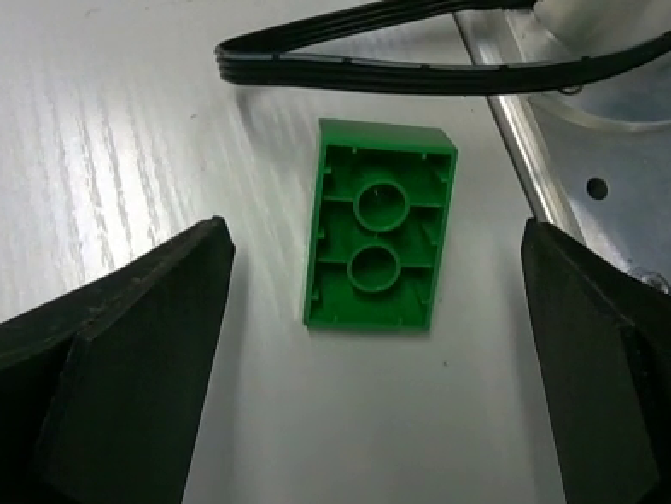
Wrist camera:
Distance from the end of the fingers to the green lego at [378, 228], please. 10 millimetres
